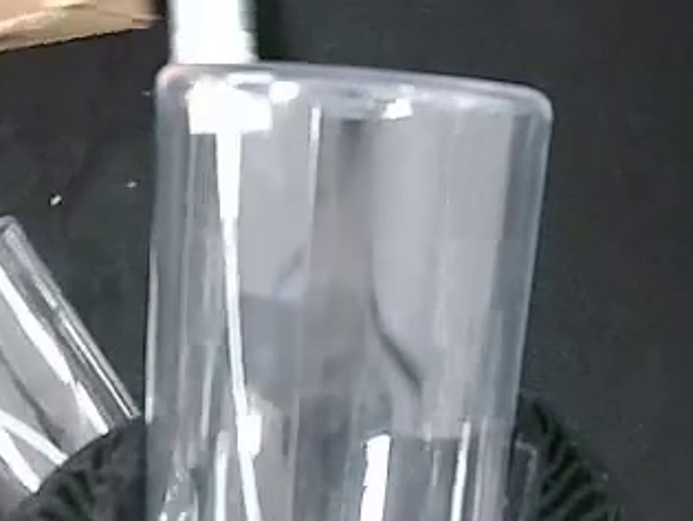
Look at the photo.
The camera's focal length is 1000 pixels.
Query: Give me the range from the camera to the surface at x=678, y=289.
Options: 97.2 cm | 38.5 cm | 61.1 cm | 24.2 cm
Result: 24.2 cm
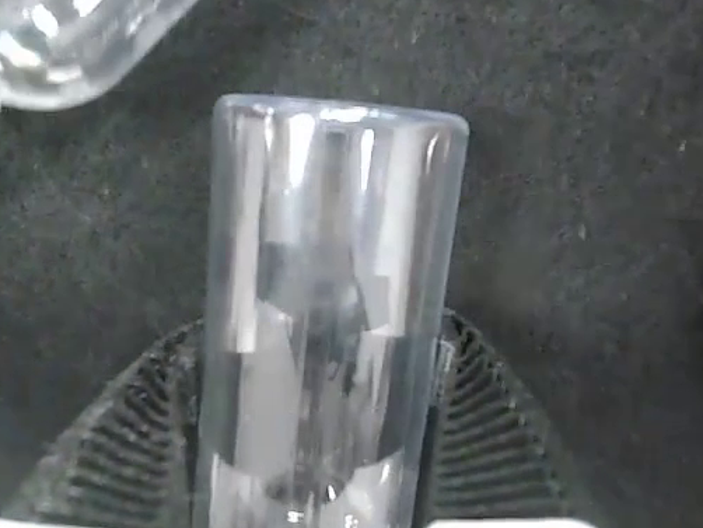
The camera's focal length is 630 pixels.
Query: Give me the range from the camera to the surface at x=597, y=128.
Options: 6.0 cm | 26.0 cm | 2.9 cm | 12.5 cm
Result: 12.5 cm
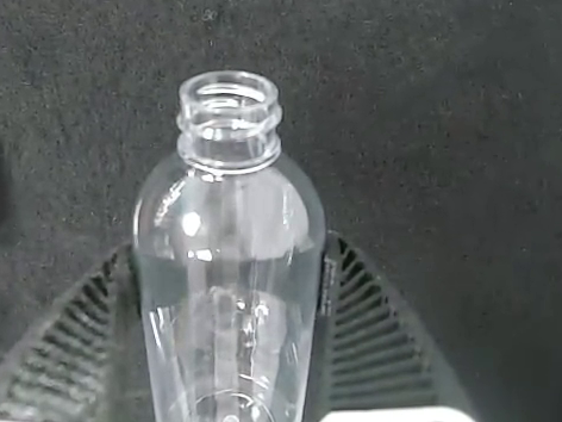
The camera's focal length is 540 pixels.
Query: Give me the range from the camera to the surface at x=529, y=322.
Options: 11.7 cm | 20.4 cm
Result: 20.4 cm
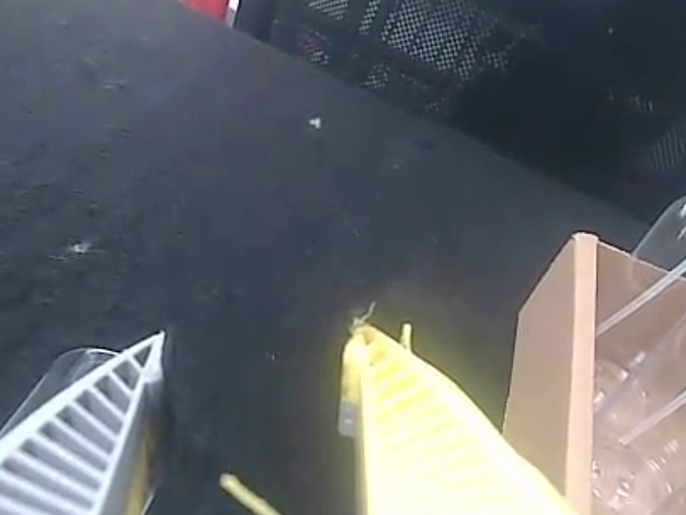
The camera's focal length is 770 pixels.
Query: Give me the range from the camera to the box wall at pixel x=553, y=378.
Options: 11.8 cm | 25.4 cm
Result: 25.4 cm
